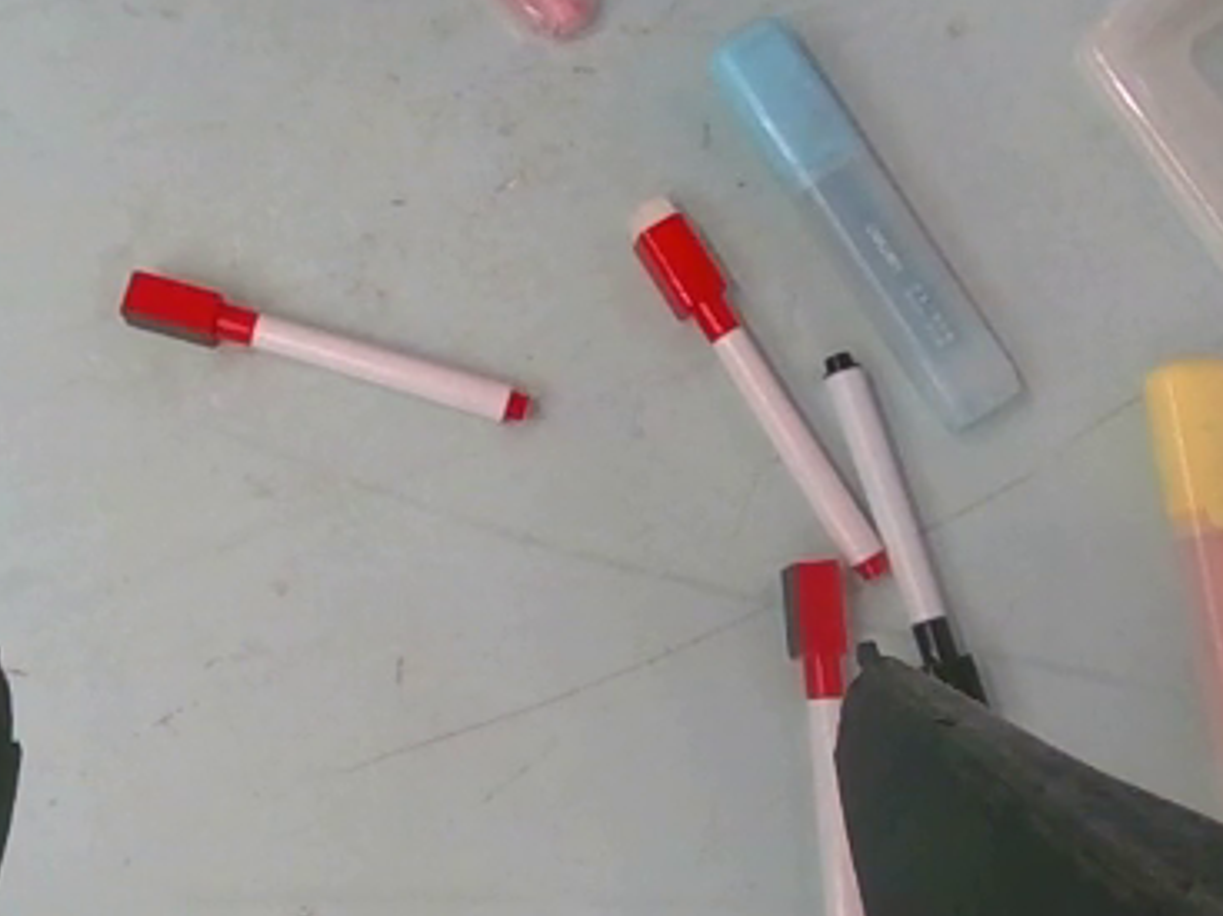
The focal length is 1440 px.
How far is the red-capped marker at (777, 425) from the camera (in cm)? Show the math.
True span ≈ 10.9 cm
Edge pixels: (647, 209), (868, 577)
Span in the image = sqrt((868 - 647)^2 + (577 - 209)^2) = 429 px
Distance from the camera = focal length * true span / span in the image = 1440 * 10.9 / 429 = 36.6 cm
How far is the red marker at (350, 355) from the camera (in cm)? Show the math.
True span ≈ 10.6 cm
Edge pixels: (124, 294), (530, 405)
Span in the image = sqrt((530 - 124)^2 + (405 - 294)^2) = 421 px
Distance from the camera = focal length * true span / span in the image = 1440 * 10.6 / 421 = 36.3 cm
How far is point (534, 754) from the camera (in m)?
0.35
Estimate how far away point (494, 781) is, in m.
0.35
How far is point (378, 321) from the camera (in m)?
0.37
